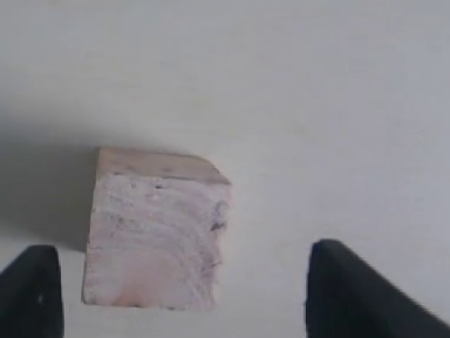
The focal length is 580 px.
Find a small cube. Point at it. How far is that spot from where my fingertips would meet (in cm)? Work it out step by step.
Where the fingertips would meet: at (184, 287), depth ~ 12.0 cm
Small cube: at (159, 211), depth ~ 16.0 cm
Forward = object depth - fingertip depth = 16.0 - 12.0 = 4.0 cm
Right of the fingertips ~ -0.6 cm
Down from the fingertips ~ -1.0 cm
Distance = sqrt(forward**2 + right**2 + down**2) = sqrt(4.0**2 + (-0.6)**2 + (-1.0)**2) = 4.2 cm
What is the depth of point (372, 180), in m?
0.217
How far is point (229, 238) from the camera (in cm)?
21.2
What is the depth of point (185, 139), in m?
0.206
